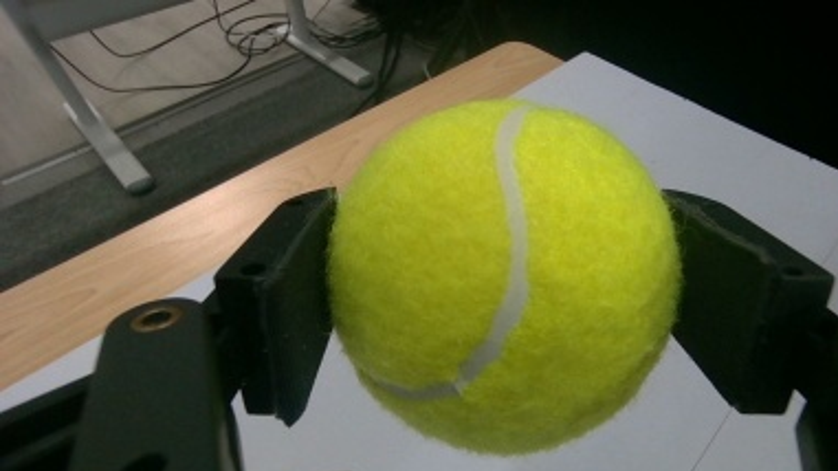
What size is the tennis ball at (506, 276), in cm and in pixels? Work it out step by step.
Actual size: about 6.8 cm
Endpoints: (330, 294), (678, 259)
Size in the image = sqrt((678 - 330)^2 + (294 - 259)^2) = 350 px
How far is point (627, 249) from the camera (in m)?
0.082
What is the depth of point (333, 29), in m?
1.907
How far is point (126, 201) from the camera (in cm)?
128.1
